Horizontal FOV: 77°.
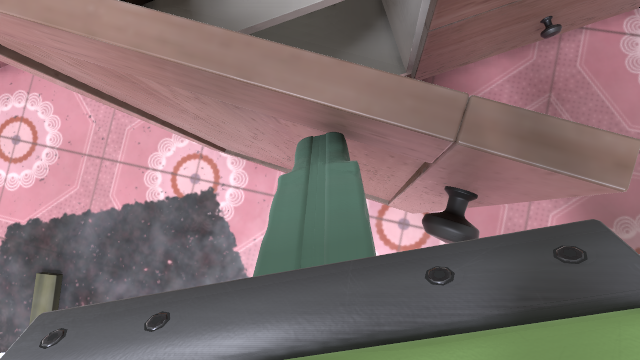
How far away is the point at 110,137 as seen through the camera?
3.298 ft

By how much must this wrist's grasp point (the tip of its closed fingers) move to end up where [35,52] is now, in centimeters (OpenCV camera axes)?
(-22.0, -8.8, 12.4)

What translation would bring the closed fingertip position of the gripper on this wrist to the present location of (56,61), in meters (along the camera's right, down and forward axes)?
(-0.213, -0.085, 0.136)

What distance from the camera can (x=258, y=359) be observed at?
6.1 cm

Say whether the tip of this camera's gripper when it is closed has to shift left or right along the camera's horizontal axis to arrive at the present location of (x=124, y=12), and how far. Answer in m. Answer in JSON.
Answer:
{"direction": "left", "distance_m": 0.078}

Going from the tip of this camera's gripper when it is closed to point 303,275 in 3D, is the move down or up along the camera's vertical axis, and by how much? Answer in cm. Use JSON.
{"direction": "down", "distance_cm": 2.8}

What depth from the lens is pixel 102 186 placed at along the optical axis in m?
1.00

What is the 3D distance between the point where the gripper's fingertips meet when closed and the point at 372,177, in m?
0.25

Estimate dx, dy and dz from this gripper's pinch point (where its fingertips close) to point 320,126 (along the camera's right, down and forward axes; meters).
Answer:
(-0.002, -0.015, 0.000)

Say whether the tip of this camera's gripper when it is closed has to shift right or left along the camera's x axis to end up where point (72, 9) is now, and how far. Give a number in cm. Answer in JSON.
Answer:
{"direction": "left", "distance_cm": 10.0}

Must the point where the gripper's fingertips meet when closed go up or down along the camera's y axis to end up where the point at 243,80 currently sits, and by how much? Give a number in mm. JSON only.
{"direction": "up", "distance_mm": 27}

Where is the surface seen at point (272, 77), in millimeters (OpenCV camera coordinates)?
(-17, -37, 146)

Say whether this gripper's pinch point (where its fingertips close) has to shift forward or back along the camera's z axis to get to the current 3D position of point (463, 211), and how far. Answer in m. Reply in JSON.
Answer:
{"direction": "forward", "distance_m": 0.057}

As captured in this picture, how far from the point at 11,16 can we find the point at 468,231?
24.0 centimetres

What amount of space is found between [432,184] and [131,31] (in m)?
0.19

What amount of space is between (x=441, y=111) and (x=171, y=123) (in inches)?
21.11

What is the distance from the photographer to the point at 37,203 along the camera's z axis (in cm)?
101.5

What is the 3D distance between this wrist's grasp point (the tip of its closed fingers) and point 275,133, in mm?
149

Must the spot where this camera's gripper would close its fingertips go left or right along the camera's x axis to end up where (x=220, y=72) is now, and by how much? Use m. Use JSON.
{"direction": "left", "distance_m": 0.039}

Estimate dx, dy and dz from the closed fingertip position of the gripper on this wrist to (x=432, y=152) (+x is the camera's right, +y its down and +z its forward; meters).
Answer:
(0.043, -0.001, -0.023)
